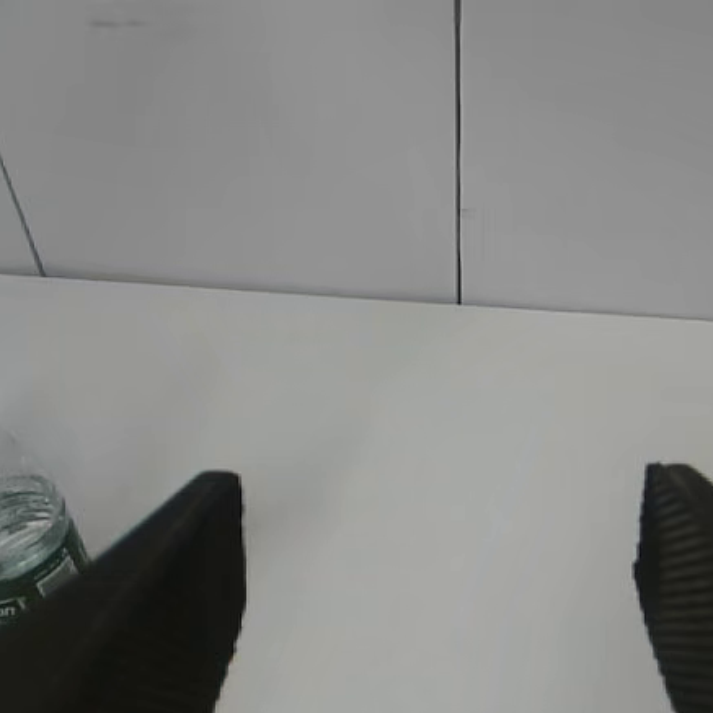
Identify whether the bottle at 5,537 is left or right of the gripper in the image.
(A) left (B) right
A
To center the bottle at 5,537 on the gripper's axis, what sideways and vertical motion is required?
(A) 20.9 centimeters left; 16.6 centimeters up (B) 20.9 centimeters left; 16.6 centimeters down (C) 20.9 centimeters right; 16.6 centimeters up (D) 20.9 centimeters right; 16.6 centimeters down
B
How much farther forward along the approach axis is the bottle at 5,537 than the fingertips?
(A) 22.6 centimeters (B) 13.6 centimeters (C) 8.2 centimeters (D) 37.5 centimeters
A
